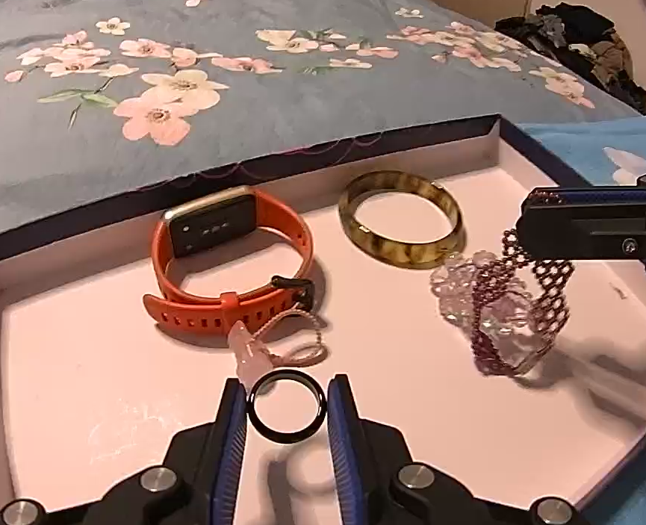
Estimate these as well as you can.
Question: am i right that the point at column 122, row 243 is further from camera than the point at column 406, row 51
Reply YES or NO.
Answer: NO.

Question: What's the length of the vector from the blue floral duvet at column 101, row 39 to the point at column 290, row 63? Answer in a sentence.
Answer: As the crow flies, the blue floral duvet at column 101, row 39 to the point at column 290, row 63 is 303 mm.

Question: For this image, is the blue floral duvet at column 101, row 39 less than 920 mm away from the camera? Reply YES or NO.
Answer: YES.

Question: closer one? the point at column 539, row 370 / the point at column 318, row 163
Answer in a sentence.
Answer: Of the point at column 539, row 370 and the point at column 318, row 163, the lower depth value goes to the point at column 539, row 370.

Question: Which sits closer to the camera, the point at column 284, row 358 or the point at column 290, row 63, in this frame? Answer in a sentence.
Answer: Between the point at column 284, row 358 and the point at column 290, row 63, the one that comes first in depth is the point at column 284, row 358.

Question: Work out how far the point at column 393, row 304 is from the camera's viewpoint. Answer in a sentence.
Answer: The depth of the point at column 393, row 304 is 190 mm.

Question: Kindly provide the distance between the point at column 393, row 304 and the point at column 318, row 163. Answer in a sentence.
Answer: The vector from the point at column 393, row 304 to the point at column 318, row 163 has a length of 79 mm.

